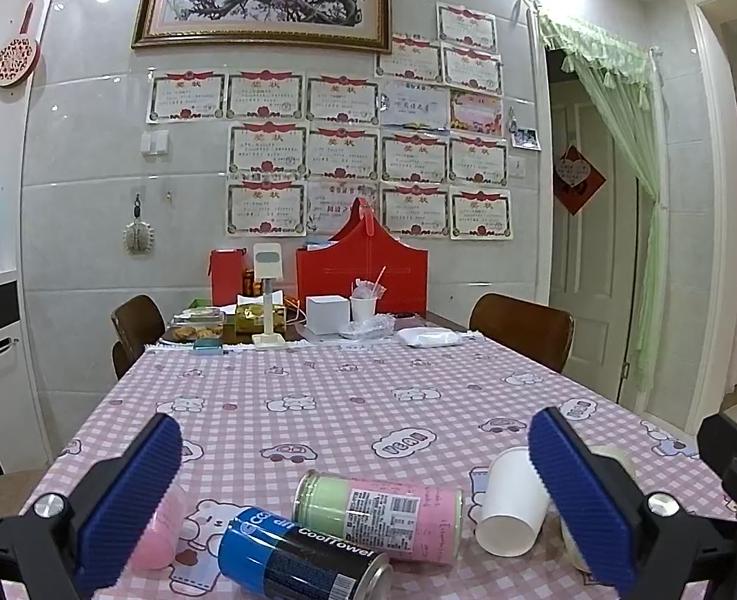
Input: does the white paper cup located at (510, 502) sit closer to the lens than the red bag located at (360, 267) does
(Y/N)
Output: Y.
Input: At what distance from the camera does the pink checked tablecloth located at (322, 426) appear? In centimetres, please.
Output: Roughly 58.0 centimetres.
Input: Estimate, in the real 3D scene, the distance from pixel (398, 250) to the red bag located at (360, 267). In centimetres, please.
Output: Roughly 13.5 centimetres.
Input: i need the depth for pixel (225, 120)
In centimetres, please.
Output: Roughly 133.7 centimetres.
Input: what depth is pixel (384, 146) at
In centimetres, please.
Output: Roughly 149.6 centimetres.
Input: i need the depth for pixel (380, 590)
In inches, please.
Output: Roughly 9.7 inches.
